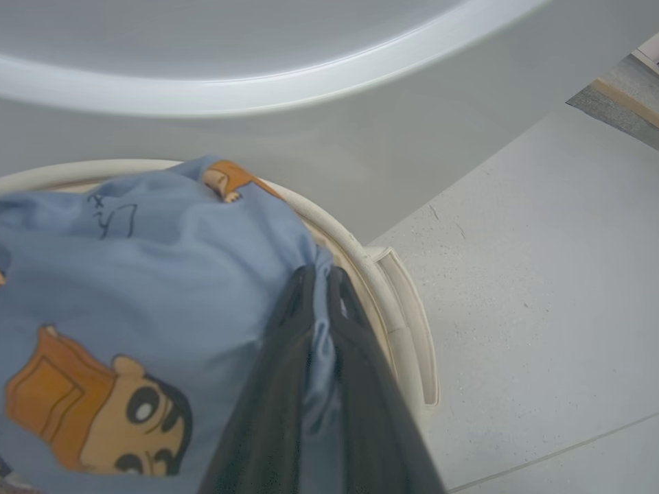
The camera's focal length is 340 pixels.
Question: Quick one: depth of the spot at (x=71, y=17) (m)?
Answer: around 0.153m

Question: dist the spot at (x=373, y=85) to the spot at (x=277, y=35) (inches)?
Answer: around 2.3in

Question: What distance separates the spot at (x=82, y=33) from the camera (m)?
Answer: around 0.161m

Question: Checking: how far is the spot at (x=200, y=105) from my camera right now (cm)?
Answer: around 19.9cm

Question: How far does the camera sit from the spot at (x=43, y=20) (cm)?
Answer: around 15.1cm

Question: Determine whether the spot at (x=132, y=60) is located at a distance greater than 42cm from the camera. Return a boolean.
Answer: false

